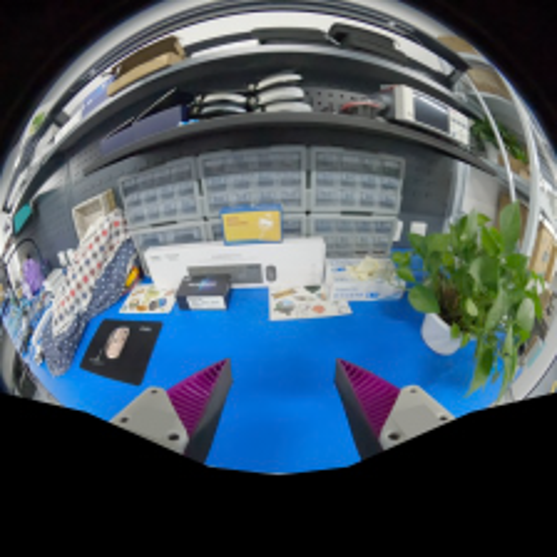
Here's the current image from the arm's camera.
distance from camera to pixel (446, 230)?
It's about 74.0cm away.
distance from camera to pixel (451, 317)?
It's about 36.4cm away.
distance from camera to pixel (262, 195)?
It's about 55.9cm away.
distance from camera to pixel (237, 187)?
It's about 54.2cm away.
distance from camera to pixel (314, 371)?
It's about 40.8cm away.
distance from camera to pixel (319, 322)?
It's about 52.4cm away.
